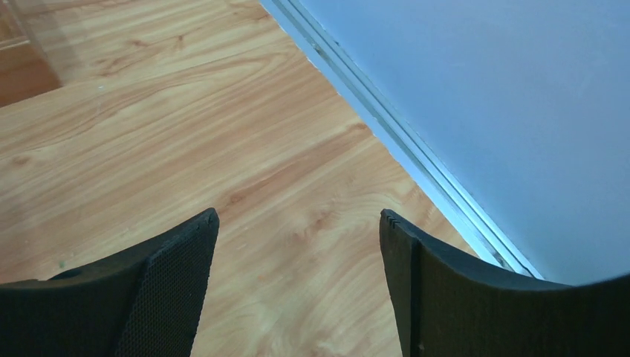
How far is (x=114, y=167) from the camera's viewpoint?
0.813 feet

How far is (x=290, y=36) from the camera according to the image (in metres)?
0.358

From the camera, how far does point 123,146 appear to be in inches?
10.09

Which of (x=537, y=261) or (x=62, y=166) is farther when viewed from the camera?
(x=537, y=261)

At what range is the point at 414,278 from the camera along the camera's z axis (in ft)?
0.323

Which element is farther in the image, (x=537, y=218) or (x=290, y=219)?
(x=537, y=218)

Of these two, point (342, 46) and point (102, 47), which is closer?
point (102, 47)

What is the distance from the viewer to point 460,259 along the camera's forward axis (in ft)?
0.288

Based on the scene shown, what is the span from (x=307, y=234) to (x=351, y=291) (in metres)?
0.055

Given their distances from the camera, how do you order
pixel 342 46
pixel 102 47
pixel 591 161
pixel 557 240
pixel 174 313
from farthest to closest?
1. pixel 342 46
2. pixel 557 240
3. pixel 102 47
4. pixel 591 161
5. pixel 174 313

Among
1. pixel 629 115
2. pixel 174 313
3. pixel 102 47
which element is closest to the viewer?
pixel 174 313

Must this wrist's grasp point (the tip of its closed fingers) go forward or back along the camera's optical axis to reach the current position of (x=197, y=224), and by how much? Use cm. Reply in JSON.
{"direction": "back", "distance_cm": 2.7}

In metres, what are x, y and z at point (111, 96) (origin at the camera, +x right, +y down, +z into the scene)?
(-0.172, -0.069, 0.272)

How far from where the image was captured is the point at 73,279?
0.070 metres

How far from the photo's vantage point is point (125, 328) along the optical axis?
74 millimetres

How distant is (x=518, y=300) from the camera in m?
0.050

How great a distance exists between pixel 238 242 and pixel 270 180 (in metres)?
0.058

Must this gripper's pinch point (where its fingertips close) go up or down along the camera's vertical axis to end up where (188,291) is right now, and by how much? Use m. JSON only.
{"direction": "down", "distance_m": 0.021}

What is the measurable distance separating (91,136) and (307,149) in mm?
177

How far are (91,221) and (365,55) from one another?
1.078 ft

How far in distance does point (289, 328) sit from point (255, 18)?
305 mm

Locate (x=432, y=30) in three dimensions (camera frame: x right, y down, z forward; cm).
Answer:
(11.5, -14.0, 30.5)

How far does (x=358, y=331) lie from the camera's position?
235 mm

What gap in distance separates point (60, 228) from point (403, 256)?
237 mm

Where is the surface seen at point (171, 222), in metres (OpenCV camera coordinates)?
(-0.106, 0.034, 0.240)

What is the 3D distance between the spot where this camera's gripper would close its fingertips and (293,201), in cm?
11.8

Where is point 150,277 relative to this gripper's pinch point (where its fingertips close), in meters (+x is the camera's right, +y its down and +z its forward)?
(-0.037, 0.007, -0.064)
